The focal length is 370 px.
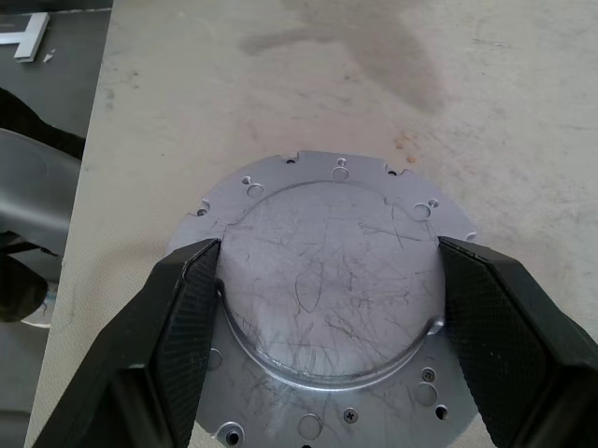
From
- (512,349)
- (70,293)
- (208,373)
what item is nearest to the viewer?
(512,349)

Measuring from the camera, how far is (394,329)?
88mm

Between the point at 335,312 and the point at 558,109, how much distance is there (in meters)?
0.165

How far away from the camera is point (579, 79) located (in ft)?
0.609

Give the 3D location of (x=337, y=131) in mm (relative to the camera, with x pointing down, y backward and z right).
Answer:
(-44, -173, 20)

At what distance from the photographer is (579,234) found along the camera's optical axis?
144 mm

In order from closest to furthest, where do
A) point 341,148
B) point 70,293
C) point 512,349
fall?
point 512,349 < point 70,293 < point 341,148

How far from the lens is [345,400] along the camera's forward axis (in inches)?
3.20

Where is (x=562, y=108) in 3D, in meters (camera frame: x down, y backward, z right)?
(-0.056, -0.177, 0.130)

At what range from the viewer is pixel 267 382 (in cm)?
8.4

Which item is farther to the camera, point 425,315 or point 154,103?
point 154,103

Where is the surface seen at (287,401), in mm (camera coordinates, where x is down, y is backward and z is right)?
(40, -82, -2)

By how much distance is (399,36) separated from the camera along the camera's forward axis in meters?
0.204

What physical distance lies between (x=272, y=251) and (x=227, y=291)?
0.016m

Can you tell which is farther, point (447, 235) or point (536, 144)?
point (536, 144)

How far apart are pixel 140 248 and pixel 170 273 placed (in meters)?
0.071

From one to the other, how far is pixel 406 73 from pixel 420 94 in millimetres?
16

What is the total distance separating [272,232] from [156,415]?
0.054 m

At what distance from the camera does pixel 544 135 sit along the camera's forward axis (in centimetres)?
16.9

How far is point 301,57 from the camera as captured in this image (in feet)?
0.644

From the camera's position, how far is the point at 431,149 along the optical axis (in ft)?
0.546

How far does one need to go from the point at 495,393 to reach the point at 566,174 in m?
0.132

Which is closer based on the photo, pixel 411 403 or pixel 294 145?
pixel 411 403
